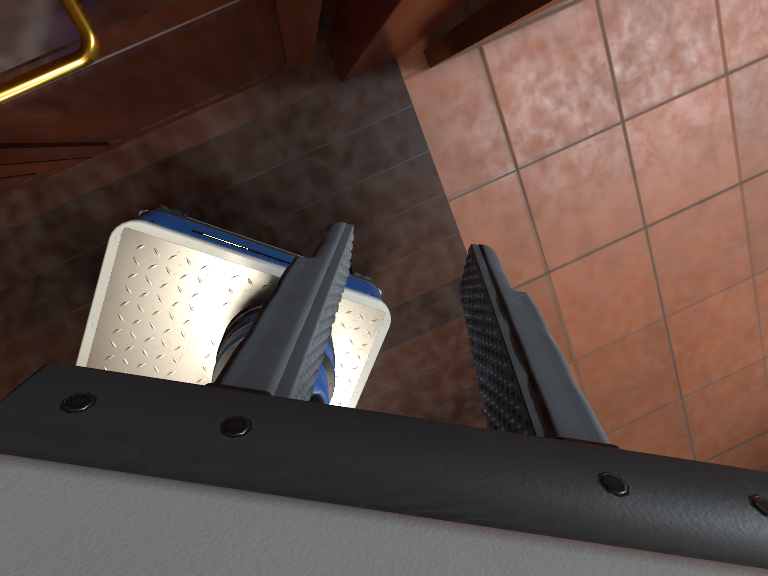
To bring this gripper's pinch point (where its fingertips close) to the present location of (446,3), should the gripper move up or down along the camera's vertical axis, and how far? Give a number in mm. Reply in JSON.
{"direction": "up", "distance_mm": 335}

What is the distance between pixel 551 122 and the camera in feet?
3.797

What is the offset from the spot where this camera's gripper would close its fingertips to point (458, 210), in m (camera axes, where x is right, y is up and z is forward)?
(0.178, 0.183, 0.976)

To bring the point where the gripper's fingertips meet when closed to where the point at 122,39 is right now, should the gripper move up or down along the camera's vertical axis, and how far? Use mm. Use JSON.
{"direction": "up", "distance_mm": 194}

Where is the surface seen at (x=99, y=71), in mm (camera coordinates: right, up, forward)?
(-274, 209, 451)

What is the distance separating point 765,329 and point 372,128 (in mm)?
1376

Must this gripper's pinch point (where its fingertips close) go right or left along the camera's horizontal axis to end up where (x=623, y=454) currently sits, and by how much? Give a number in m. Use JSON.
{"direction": "right", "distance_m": 0.030}

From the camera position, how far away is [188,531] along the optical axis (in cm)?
5.4

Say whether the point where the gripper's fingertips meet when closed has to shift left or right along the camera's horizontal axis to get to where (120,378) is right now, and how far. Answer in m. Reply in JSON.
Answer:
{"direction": "left", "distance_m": 0.054}

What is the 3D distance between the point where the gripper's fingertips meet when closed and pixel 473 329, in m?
0.052

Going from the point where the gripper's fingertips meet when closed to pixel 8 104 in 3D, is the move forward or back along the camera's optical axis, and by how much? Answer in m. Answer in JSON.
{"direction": "forward", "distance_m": 0.223}

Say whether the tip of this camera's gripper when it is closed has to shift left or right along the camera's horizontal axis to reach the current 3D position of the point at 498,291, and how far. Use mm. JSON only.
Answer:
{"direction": "right", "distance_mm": 28}

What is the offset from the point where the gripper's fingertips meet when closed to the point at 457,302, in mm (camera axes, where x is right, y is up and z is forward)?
(187, -52, 1052)

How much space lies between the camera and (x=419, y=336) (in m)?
1.271

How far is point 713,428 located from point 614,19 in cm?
131.2

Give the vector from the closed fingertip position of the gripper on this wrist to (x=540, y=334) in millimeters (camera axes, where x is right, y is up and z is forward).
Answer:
(35, -26, -72)

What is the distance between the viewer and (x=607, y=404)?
1451 millimetres

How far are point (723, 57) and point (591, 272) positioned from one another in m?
0.620

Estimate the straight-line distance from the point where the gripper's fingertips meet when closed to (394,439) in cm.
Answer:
13.9

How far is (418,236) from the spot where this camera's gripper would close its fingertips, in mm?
989
